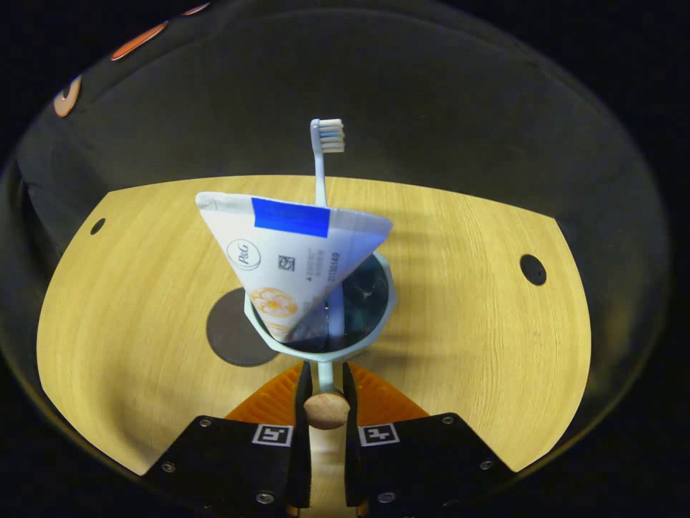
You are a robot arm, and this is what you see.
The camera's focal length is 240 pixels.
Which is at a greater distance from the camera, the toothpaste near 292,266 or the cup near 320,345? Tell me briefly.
The cup is the farther one.
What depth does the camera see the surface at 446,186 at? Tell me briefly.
Its depth is about 34.7 cm.
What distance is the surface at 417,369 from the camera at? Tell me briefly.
Maybe 20.9 cm.
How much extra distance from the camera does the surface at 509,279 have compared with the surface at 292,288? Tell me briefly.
Roughly 19.2 cm farther from the camera.
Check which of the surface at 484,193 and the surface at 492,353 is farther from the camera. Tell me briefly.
The surface at 484,193 is deeper.
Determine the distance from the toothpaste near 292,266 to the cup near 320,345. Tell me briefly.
Around 7.6 cm.
